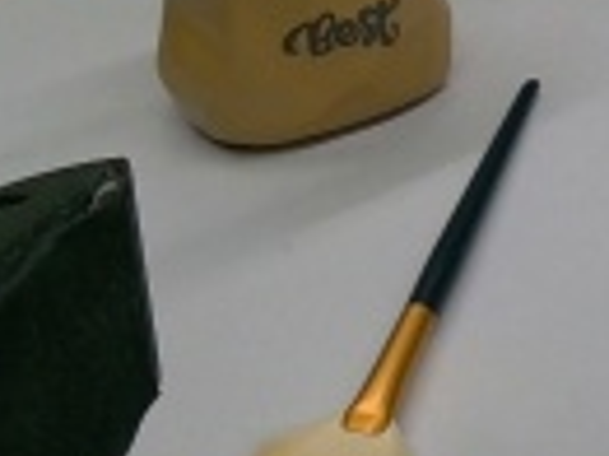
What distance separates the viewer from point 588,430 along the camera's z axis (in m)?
0.186

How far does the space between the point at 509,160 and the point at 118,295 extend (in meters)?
0.188

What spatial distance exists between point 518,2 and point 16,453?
303mm

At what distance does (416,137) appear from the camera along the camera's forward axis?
0.285 metres

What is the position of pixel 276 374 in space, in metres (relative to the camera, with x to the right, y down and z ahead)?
(-0.005, 0.030, 0.216)

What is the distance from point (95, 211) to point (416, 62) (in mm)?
209

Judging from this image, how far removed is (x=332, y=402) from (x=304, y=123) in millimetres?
100

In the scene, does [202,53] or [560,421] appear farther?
[202,53]

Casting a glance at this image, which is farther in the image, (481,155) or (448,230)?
(481,155)

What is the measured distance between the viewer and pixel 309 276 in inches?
9.49

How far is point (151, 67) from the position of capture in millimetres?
349

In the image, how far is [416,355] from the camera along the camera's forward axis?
20.5cm

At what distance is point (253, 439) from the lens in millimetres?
201

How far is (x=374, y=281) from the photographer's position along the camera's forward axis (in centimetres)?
23.5

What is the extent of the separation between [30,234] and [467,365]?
0.136m

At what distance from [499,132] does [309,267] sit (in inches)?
2.67

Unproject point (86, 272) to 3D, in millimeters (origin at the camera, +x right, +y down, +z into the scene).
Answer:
(-17, 3, 90)

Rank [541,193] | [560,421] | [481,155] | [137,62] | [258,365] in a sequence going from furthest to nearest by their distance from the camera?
[137,62]
[481,155]
[541,193]
[258,365]
[560,421]

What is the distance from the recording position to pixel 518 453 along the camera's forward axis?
0.185m

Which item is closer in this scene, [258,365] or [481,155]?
[258,365]

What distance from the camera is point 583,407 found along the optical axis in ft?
0.626

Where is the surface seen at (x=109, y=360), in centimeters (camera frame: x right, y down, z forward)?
(-1.6, 1.1, 9.3)

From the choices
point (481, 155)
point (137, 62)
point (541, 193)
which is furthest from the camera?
point (137, 62)
